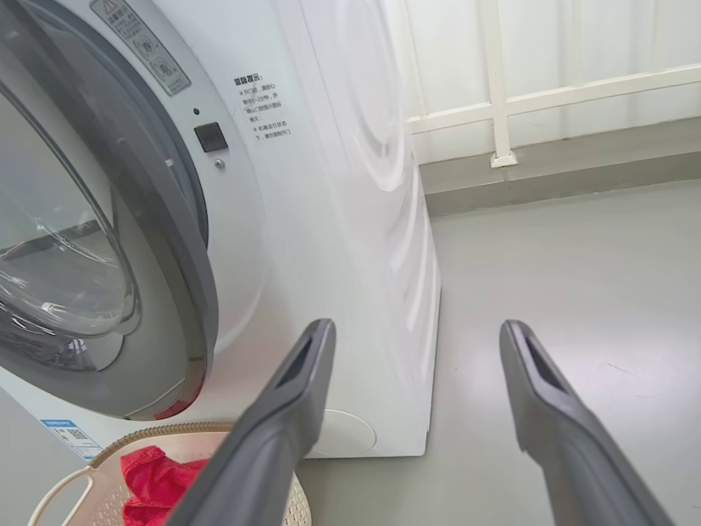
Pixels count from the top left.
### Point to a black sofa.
Not in frame.

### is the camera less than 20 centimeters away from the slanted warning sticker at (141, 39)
No.

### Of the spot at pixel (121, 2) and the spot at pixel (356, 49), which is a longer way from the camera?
spot at pixel (356, 49)

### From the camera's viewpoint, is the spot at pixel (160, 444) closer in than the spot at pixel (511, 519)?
No.

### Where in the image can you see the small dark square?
(210, 137)

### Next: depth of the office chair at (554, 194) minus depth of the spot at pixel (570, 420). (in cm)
No office chair visible.

